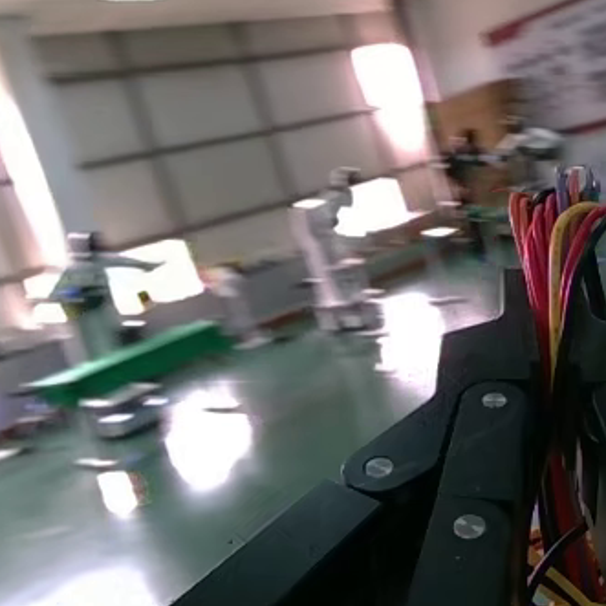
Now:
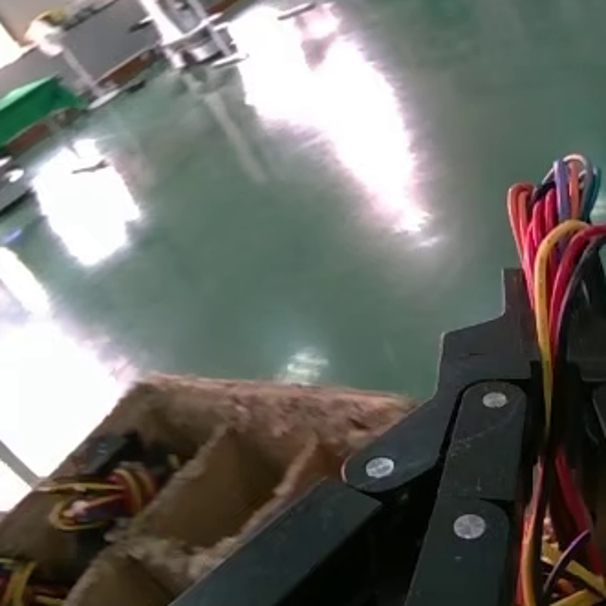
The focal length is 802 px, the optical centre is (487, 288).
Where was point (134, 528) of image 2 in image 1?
out of view
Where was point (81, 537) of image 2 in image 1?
out of view
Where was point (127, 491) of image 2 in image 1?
out of view
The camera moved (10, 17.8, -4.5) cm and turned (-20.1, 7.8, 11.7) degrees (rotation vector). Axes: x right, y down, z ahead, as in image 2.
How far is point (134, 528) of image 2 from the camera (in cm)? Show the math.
In image 1: out of view, so can't triangulate
Estimated depth ~ 45.9 cm
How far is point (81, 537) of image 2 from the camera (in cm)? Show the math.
In image 1: out of view, so can't triangulate
Estimated depth ~ 45.2 cm
